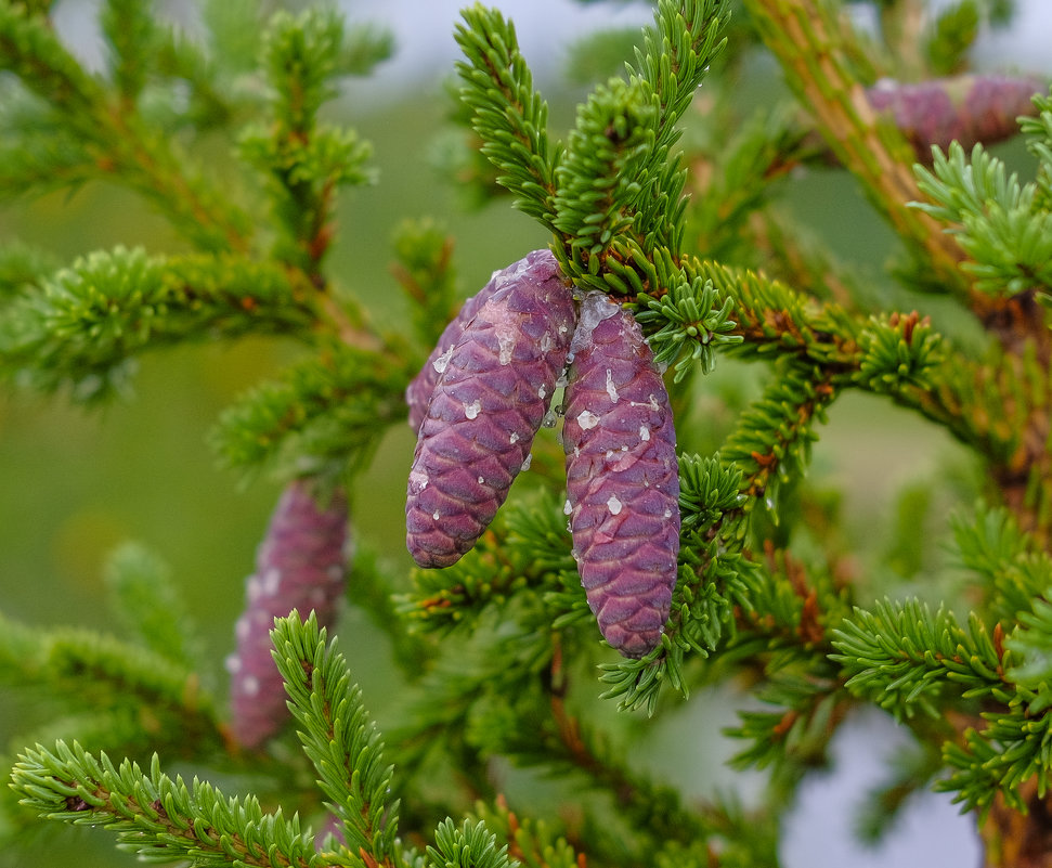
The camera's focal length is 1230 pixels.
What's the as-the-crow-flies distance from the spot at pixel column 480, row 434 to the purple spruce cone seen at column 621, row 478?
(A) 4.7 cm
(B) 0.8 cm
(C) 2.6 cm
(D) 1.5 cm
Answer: (C) 2.6 cm
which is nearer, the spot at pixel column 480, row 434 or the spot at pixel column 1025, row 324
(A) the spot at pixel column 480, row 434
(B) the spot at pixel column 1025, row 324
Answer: (A) the spot at pixel column 480, row 434
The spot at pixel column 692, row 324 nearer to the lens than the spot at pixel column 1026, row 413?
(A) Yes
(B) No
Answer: (A) Yes
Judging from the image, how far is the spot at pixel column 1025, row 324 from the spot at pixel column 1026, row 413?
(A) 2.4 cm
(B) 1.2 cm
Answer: (A) 2.4 cm
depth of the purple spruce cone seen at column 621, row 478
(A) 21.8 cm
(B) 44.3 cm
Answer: (A) 21.8 cm
